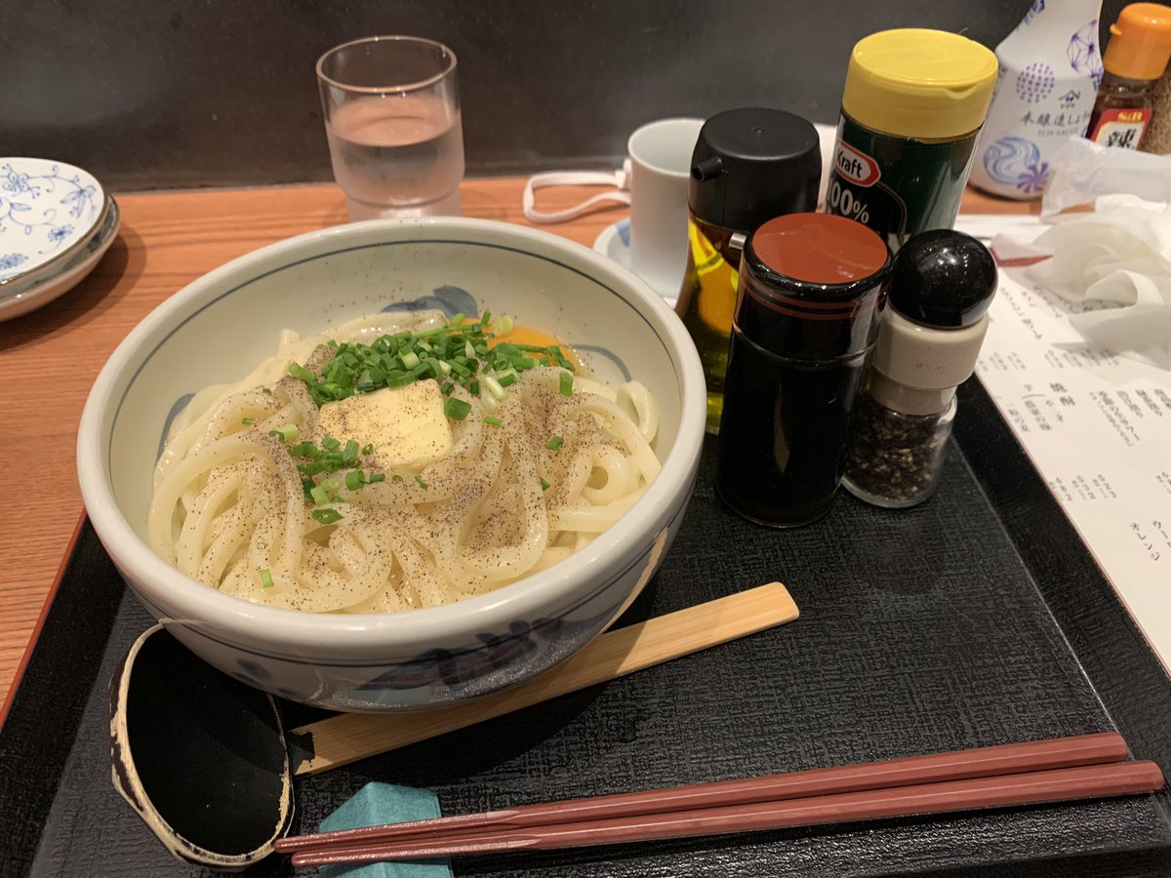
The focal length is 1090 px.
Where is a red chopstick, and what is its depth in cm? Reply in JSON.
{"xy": [773, 815], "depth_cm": 29.4}
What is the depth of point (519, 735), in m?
0.32
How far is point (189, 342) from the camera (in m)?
0.36
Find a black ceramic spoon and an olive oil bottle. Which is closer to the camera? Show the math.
Black ceramic spoon: at (246, 756), depth ≈ 30.7 cm
Olive oil bottle: at (730, 211), depth ≈ 36.6 cm
Depths: 30.7 < 36.6
Answer: black ceramic spoon
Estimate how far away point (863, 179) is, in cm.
37.5
